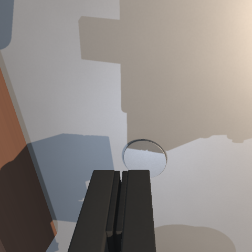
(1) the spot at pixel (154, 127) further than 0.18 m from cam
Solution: no
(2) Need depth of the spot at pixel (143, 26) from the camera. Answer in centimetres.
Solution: 10.8 cm
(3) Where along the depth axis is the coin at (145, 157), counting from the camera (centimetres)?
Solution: 13.4 cm
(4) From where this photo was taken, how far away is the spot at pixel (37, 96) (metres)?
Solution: 0.137 m
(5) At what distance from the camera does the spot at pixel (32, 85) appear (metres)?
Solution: 0.135 m
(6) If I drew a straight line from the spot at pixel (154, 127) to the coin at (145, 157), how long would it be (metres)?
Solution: 0.017 m
